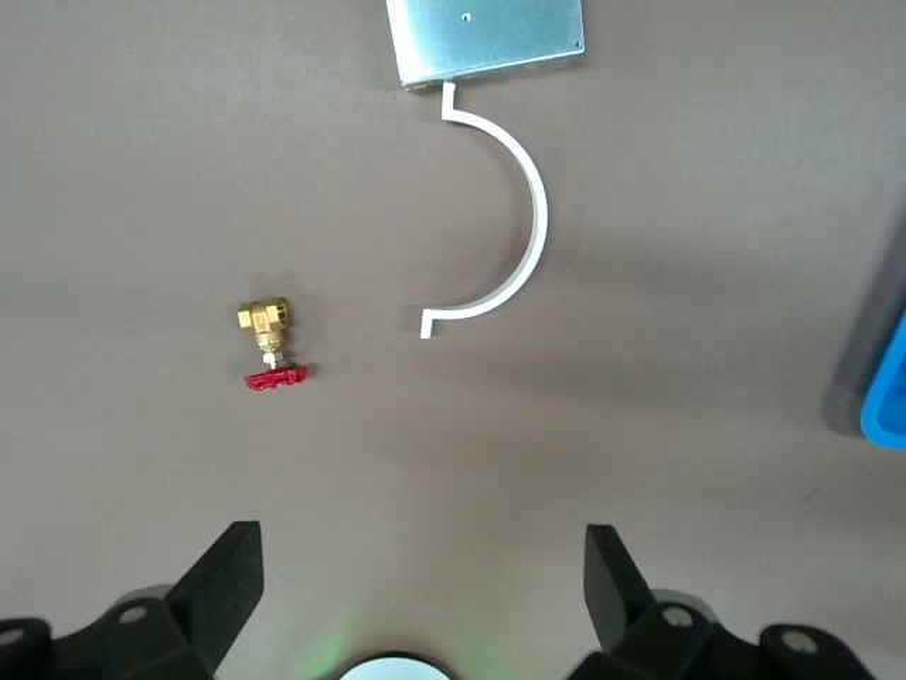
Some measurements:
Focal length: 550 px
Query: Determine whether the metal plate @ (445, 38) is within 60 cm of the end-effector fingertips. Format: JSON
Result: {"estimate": true}
